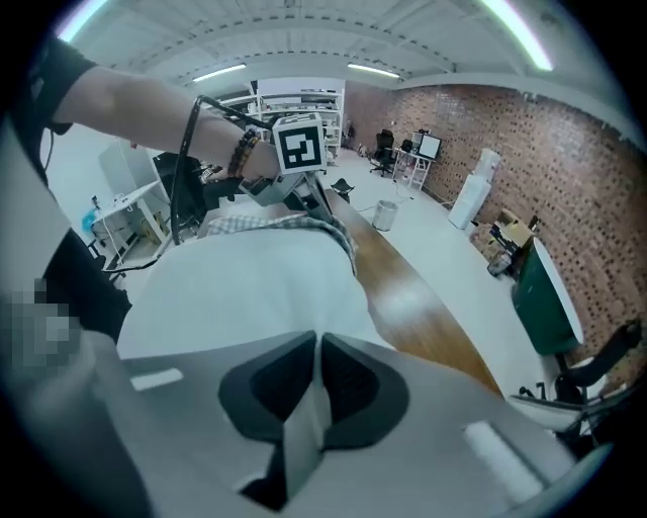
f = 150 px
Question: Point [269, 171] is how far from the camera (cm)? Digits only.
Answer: 22.1

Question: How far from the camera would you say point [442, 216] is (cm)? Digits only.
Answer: 225.4

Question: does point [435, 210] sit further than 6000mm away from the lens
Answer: no

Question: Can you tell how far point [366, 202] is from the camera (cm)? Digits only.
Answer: 235.4

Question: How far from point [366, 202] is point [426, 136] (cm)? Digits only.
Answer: 201.2

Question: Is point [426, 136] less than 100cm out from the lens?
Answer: no

